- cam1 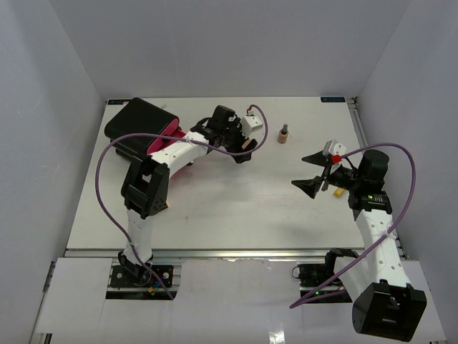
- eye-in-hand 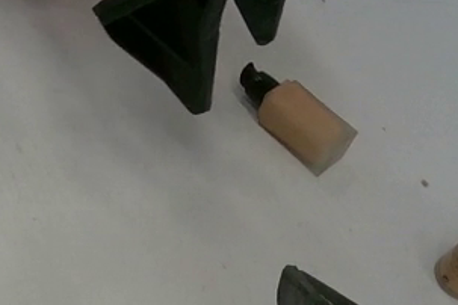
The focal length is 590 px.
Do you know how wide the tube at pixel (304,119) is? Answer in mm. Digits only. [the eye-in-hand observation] 42
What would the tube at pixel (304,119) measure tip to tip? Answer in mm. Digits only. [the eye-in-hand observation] 101
